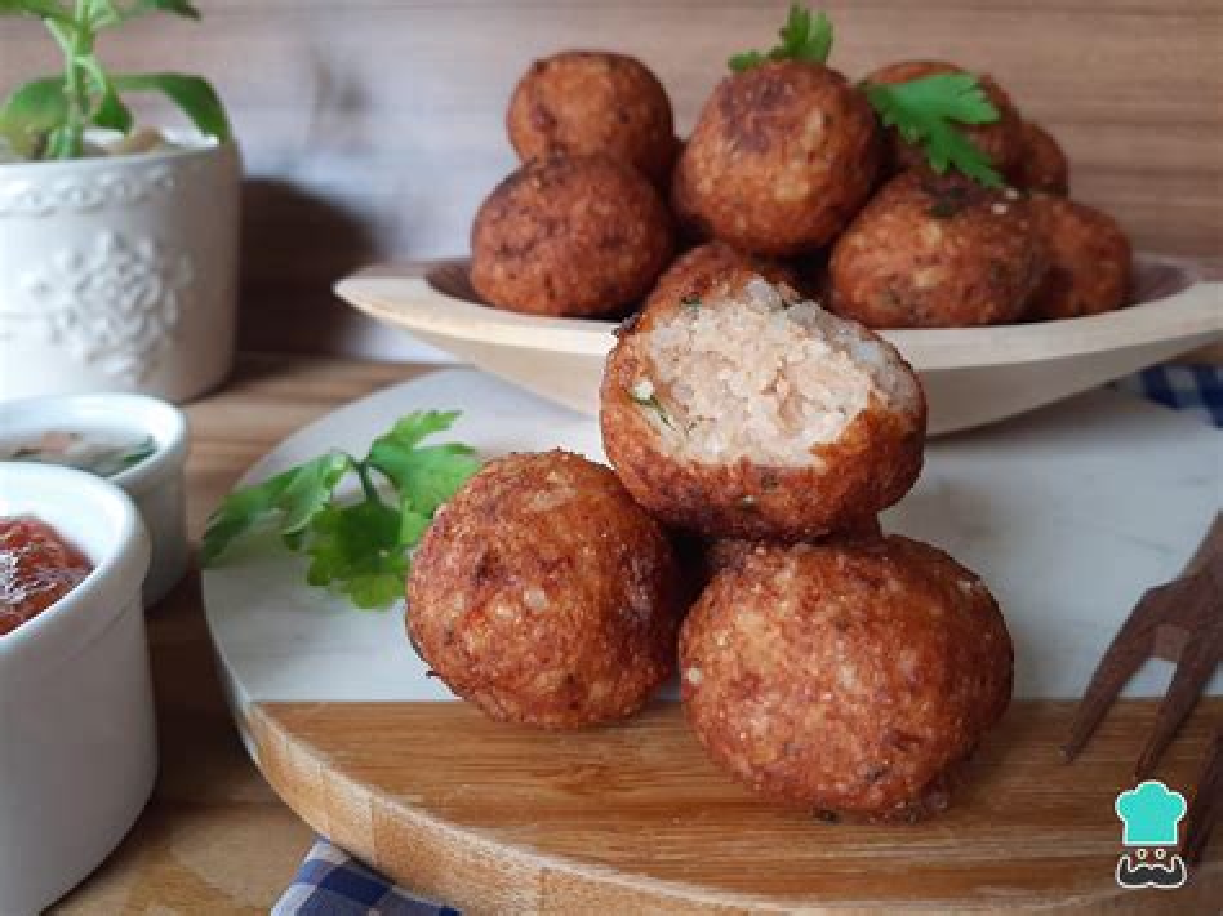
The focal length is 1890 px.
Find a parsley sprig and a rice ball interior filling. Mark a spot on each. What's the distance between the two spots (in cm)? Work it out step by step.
Parsley sprig: pixel (362, 522), depth ≈ 31.3 cm
Rice ball interior filling: pixel (762, 378), depth ≈ 25.6 cm
Difference in the image plane ≈ 6.5 cm
Depth difference = 31.3 − 25.6 = 5.7 cm
Distance = √(difference in the image plane² + depth difference²) = √(6.5² + 5.7²) = 8.6 cm
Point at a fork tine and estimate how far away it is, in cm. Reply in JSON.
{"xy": [1118, 667], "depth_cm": 27.6}
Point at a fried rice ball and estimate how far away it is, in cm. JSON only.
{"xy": [845, 674], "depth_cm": 24.3}
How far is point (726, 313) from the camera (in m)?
0.266
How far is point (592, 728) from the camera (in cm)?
26.7
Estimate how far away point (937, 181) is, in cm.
33.8
